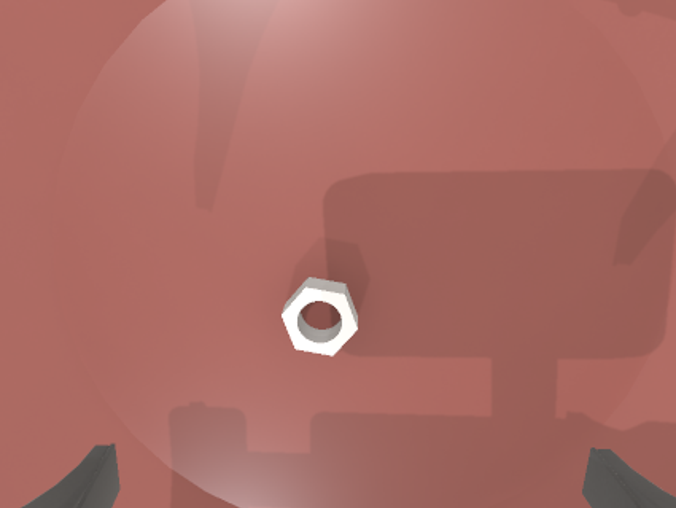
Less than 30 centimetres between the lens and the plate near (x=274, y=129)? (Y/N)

Y

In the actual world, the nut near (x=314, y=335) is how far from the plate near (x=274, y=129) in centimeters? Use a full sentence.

The distance separating the nut near (x=314, y=335) and the plate near (x=274, y=129) is roughly 5 centimetres.

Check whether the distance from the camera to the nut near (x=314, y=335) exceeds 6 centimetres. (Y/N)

Y

